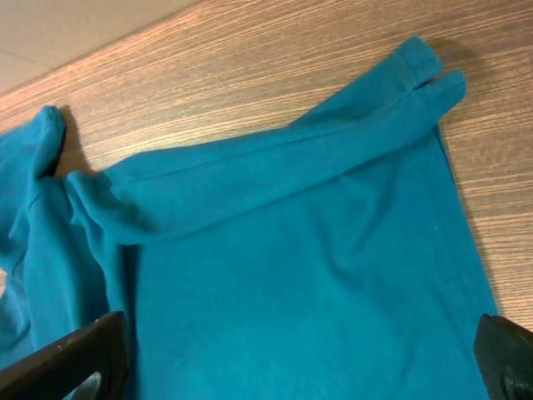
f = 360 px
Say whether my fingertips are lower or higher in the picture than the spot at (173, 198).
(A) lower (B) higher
A

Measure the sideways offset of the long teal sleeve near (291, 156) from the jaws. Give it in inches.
left 0.7in

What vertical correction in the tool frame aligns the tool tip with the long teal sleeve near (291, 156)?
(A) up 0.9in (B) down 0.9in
B

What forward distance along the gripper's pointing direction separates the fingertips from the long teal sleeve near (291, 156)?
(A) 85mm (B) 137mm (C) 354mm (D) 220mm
D

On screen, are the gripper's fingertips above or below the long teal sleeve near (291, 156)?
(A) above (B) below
B

